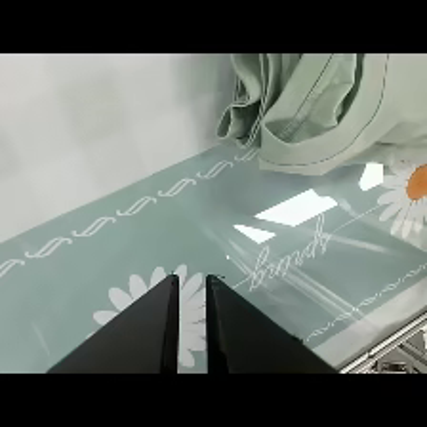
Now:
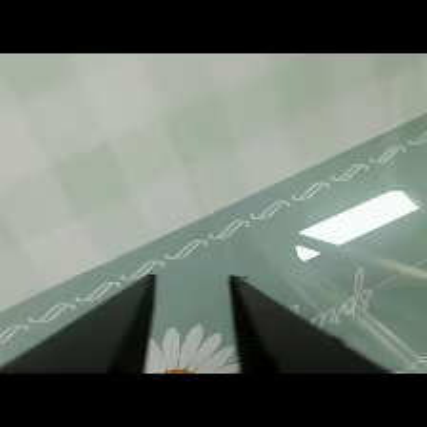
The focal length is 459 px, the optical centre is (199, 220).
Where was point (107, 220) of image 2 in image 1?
[106, 153]
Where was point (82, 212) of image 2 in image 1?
[83, 144]
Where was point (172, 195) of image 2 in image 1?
[166, 133]
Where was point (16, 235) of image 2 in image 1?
[18, 164]
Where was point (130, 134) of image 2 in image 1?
[131, 69]
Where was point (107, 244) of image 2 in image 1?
[105, 179]
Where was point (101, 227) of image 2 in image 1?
[100, 161]
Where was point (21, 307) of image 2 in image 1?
[18, 241]
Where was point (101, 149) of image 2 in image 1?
[104, 82]
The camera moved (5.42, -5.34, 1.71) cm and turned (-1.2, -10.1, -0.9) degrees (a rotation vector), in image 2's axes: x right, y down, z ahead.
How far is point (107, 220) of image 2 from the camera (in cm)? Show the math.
Match in image 1: (106, 153)
Lens distortion: small
Without the rotation = (106, 153) rotated by (1.2, 10.1, 0.9) degrees = (189, 144)
Parallax in x = 189 − 107 = 82 px
Pixels from centre = 189 − 199 = -10 px
Depth = (focal length × move right − pixels from centre × move ahead) / parallax = (459 × 5.42 − (-10) × 1.71) / 82 = (2487.78 − (-17.1)) / 82 = 2504.88 / 82 = 30.5 cm
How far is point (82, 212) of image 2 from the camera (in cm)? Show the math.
Match in image 1: (83, 144)
Lens distortion: small
Without the rotation = (83, 144) rotated by (1.2, 10.1, 0.9) degrees = (167, 135)
Parallax in x = 167 − 82 = 85 px
Pixels from centre = 167 − 199 = -32 px
Depth = (focal length × move right − pixels from centre × move ahead) / parallax = (459 × 5.42 − (-32) × 1.71) / 85 = (2487.78 − (-54.72)) / 85 = 2542.5 / 85 = 29.9 cm
